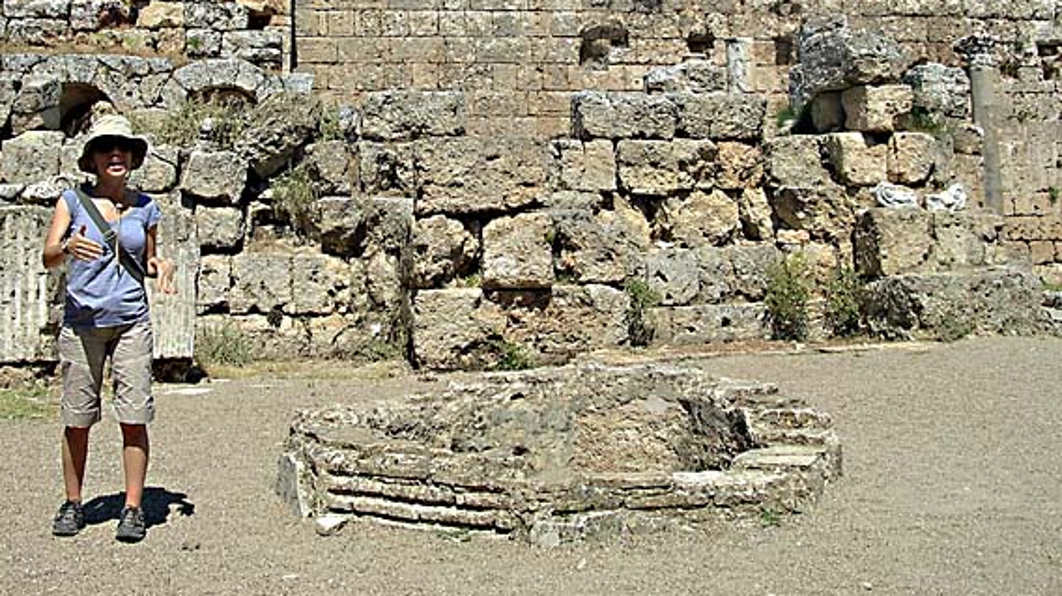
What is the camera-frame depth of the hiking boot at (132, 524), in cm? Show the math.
Edge pixels: (130, 506), (130, 543)
Real span across the line of sight ≈ 15.2 cm
Apparent span = 543 - 506 = 37 px
Focal length ≈ 1240 px
Distance from the camera = focal length * real span / apparent span = 1240 * 15.2 / 37 = 509.4 cm
